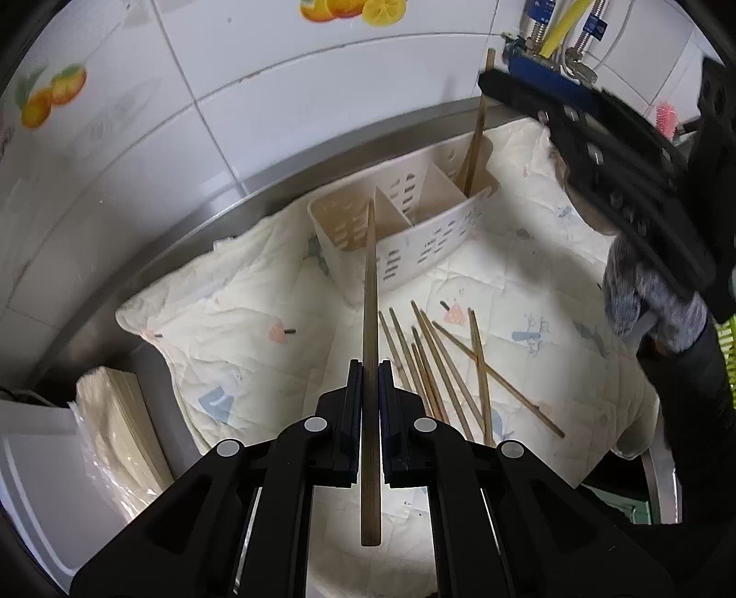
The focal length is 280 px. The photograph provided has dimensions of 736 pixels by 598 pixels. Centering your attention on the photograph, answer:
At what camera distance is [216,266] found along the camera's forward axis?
0.867 feet

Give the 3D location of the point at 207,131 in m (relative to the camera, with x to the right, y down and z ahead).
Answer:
(-0.139, -0.141, 0.181)

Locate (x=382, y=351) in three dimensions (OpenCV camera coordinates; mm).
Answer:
(13, 61, 314)

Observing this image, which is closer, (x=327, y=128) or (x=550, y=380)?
(x=327, y=128)

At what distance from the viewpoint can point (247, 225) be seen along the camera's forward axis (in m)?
0.27

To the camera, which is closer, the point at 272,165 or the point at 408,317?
the point at 272,165

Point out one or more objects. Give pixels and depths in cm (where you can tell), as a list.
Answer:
- stainless counter (152, 258): 22.8 cm
- pale quilted cloth (258, 331): 31.3 cm
- utensil caddy (433, 249)
- tiled wall (230, 92): 16.2 cm
- single wooden chopstick (370, 322): 14.3 cm

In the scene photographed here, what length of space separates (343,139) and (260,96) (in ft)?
0.36

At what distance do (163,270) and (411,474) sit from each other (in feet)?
0.98

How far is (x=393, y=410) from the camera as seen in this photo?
0.09 m

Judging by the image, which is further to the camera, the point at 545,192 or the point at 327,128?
the point at 545,192

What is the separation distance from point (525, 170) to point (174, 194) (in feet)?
1.67

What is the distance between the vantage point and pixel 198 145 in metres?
0.19

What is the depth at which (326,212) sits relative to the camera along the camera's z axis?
0.22 m

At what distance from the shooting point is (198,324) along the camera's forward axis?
29.8cm

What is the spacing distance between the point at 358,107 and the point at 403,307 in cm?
23.2

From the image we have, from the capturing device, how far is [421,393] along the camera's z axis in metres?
0.30

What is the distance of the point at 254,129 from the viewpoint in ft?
0.69
